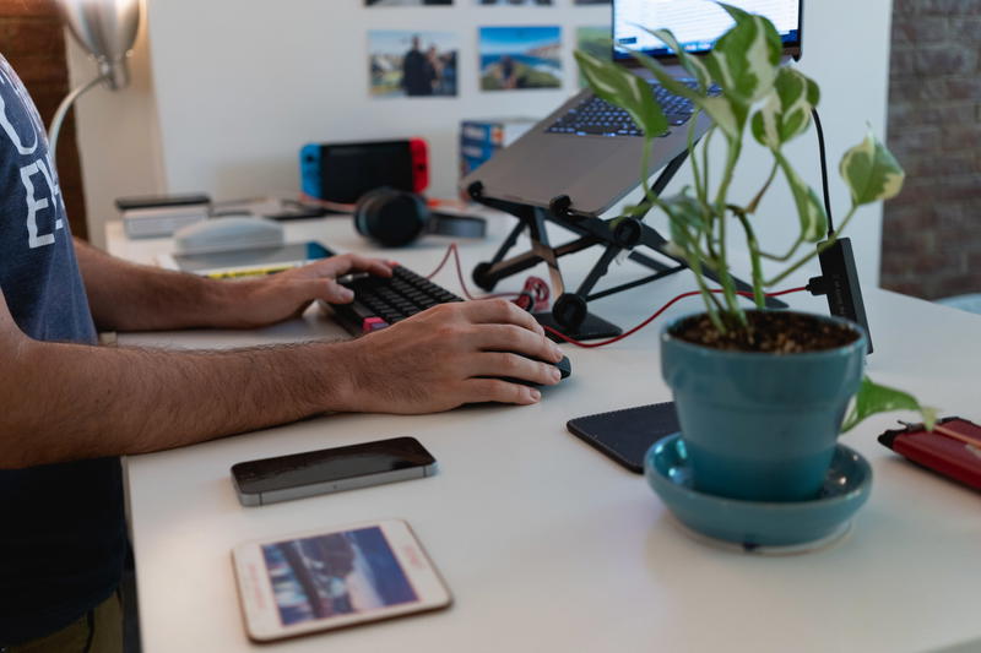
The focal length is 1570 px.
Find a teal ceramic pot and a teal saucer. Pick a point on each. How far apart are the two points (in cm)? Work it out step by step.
Teal ceramic pot: pixel (762, 413), depth ≈ 80.2 cm
Teal saucer: pixel (759, 515), depth ≈ 81.6 cm
Offset across the image ≈ 5.4 cm
Depth offset = 81.6 − 80.2 = 1.4 cm
Total distance = √(offset across the image² + depth offset²) = √(5.4² + 1.4²) = 5.6 cm
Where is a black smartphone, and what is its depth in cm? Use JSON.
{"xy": [332, 469], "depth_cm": 94.5}
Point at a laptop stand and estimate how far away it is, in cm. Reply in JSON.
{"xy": [590, 237], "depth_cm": 135.8}
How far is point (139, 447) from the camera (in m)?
1.00
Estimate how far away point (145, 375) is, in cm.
102.3
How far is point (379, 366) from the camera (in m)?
1.06
